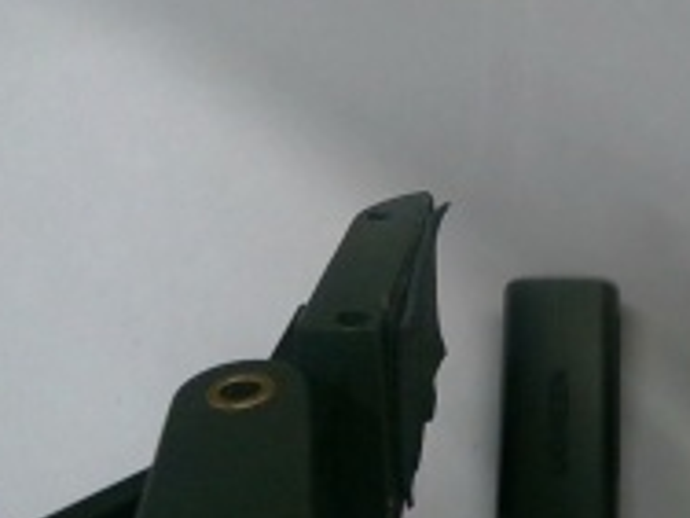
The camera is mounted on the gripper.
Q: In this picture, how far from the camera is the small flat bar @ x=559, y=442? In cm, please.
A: 11.0 cm
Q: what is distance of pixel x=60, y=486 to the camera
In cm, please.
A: 13.5 cm
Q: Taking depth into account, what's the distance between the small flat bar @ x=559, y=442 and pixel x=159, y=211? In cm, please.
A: 8.8 cm
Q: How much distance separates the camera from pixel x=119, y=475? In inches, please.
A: 5.3 in
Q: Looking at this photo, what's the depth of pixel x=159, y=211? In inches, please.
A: 6.3 in
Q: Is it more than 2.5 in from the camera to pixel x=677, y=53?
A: yes
